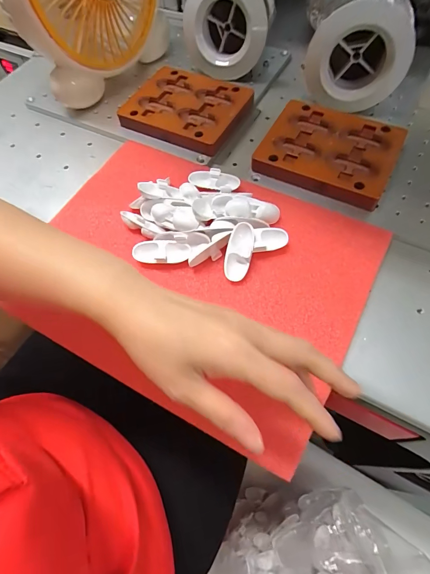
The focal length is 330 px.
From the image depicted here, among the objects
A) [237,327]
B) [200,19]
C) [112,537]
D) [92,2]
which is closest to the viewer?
[237,327]

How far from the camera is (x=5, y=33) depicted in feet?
3.578

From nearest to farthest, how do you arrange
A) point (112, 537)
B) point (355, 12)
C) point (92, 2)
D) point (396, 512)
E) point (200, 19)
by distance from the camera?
point (112, 537), point (355, 12), point (92, 2), point (200, 19), point (396, 512)

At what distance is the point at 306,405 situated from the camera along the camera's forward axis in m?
0.185

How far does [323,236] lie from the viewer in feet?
1.138

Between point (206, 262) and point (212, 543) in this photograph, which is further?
point (212, 543)

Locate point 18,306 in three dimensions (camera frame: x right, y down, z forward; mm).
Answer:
(-192, 19, 318)

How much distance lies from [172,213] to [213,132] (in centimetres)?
14.0

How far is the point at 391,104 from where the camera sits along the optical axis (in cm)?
44.3

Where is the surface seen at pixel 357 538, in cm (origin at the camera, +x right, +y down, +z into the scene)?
(21.7, 38.4, 49.7)

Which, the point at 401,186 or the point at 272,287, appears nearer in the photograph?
the point at 272,287

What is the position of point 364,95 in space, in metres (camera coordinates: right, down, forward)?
(0.186, -0.238, 0.405)

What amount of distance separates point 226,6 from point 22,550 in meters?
0.592

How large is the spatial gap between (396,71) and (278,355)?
15.13 inches

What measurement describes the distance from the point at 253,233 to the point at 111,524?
29.0 centimetres

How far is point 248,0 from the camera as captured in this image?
1.447ft

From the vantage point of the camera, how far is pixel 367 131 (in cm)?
39.3

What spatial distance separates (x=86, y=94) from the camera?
1.464 ft

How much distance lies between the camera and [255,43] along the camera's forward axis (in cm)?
44.2

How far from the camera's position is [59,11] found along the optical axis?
43.3 cm

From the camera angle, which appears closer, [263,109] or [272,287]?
[272,287]

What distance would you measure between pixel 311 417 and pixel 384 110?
0.441 metres

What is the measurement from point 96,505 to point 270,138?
0.422 meters
